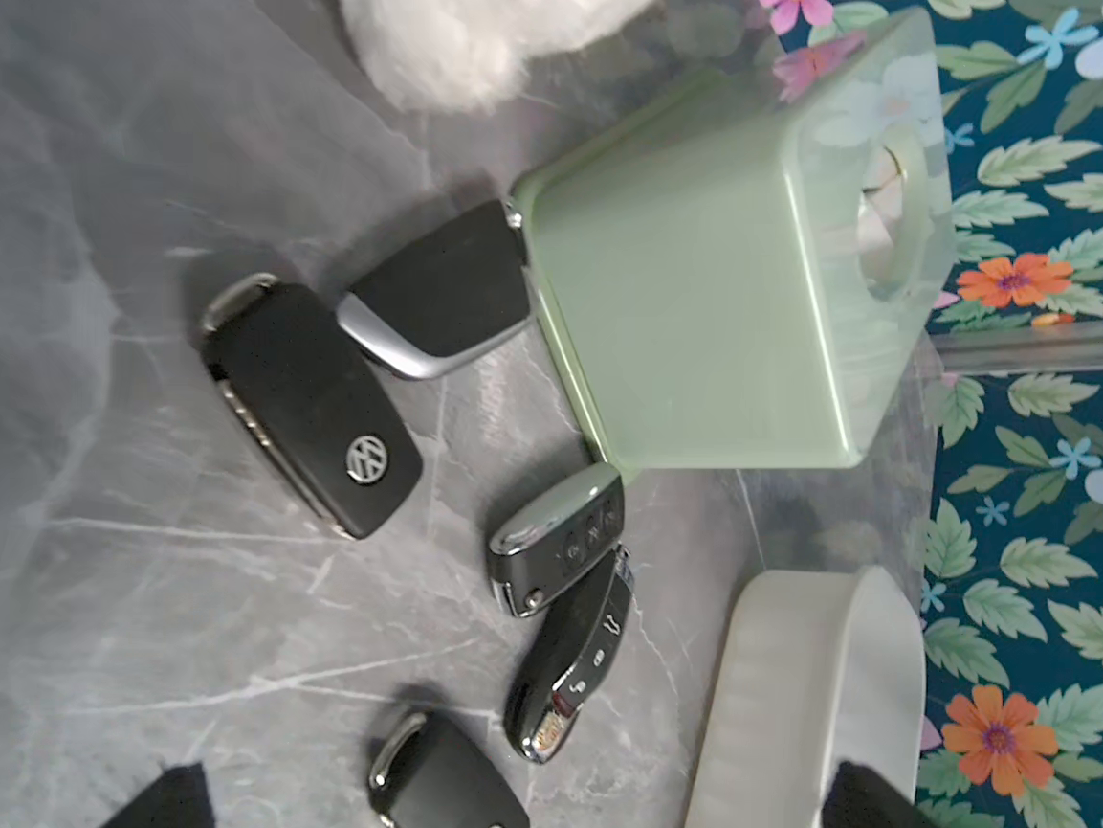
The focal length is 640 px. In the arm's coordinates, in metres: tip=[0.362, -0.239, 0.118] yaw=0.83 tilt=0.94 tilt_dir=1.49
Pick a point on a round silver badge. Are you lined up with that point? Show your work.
Round silver badge: pixel (365, 460)
Where the gripper would land, going straight down: (239, 660)
Offset right in the picture: about 0.025 m
Offset up in the picture: about 0.048 m
Picture right, in the arm's axes = (cos(yaw), sin(yaw)) = (cos(0.83), sin(0.83)) = (0.675, 0.738)
Picture up, in the arm's axes = (-sin(yaw), cos(yaw)) = (-0.738, 0.675)
Move = offset right * picture right + offset up * picture up = 0.025 * (0.675, 0.738) + 0.048 * (-0.738, 0.675) = (-0.019, 0.051) m
Goal = tip + move = (0.362, -0.239) + (-0.019, 0.051) = (0.343, -0.188) m
Length of the move = sqrt((-0.019)^2 + 0.051^2) = 0.054 m
Lined up (within 0.02 m)? 0.054 >= 0.02, so no
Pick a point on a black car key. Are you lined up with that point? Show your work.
Black car key: pixel (583, 628)
Where the gripper would land, going straight down: (239, 660)
Offset right in the picture: about 0.117 m
Offset up in the picture: about -0.009 m (measured parallel to the ground, though from here the point appears above the landing spot)
Picture right, in the arm's axes = (cos(yaw), sin(yaw)) = (cos(0.83), sin(0.83)) = (0.675, 0.738)
Picture up, in the arm's axes = (-sin(yaw), cos(yaw)) = (-0.738, 0.675)
Move = offset right * picture right + offset up * picture up = 0.117 * (0.675, 0.738) + (-0.009) * (-0.738, 0.675) = (0.086, 0.080) m
Goal = tip + move = (0.362, -0.239) + (0.086, 0.080) = (0.448, -0.159) m
Length of the move = sqrt(0.086^2 + 0.080^2) = 0.117 m
Lined up (within 0.02 m)? 0.117 >= 0.02, so no
